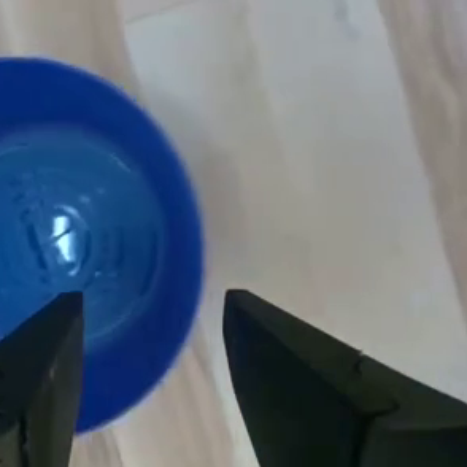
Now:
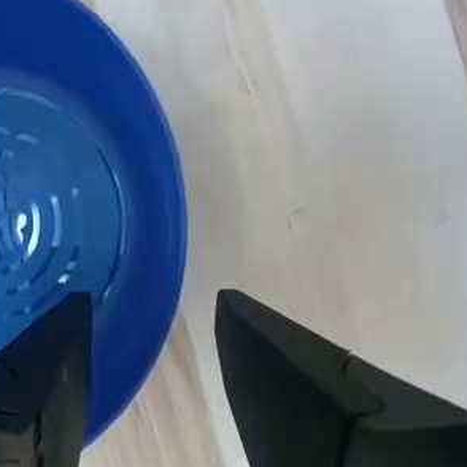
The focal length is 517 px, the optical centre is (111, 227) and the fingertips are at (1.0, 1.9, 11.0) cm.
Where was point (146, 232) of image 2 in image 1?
[174, 248]
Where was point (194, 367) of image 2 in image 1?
[208, 360]
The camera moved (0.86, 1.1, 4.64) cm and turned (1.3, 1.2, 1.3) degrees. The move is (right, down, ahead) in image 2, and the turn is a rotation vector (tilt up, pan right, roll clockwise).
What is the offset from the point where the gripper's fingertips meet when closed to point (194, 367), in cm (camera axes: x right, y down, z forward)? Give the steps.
Same point in image 1: (208, 360)
Lens distortion: small
Corrected for the turn = (208, 360) rotated by (-1.3, -1.2, -1.3) degrees = (201, 370)
Shift in x = 201 - 194 = 7 px, too small to triangulate
Estimated depth ≈ 14.7 cm
Right of the camera = (x - centre x) × depth / focal length = (194 - 111) × 14.7 / 517 = 2.4 cm
Down from the camera = (y - centre y) × depth / focal length = (367 - 227) × 14.7 / 517 = 4.0 cm
Offset = (right, down, depth) - fingertips = (2.4, 4.0, 14.7) - (1.0, 1.9, 11.0) = (1.4, 2.1, 3.7) cm
Between the fingers? no
